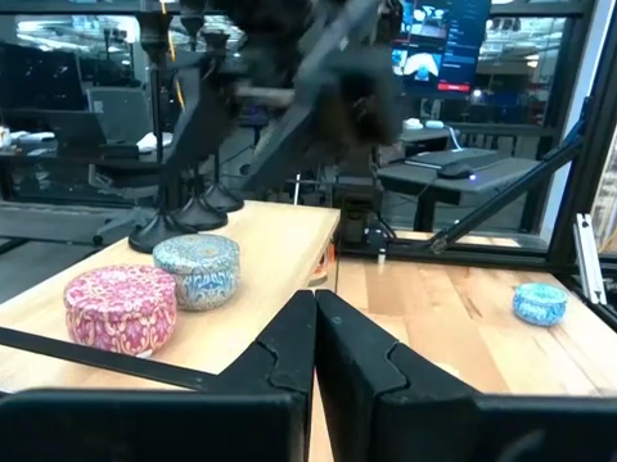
Q1. Which is nearer in depth, point (x=333, y=311) or point (x=5, y=272)?
A. point (x=333, y=311) B. point (x=5, y=272)
A1. A.

Q2. Is point (x=7, y=39) at less than 200 cm from the camera?
A. No B. Yes
A2. A.

Q3. Work out how far point (x=175, y=358) is from the camera's viewpoint.
A. 23.6 cm B. 51.0 cm C. 110.4 cm
A3. A.

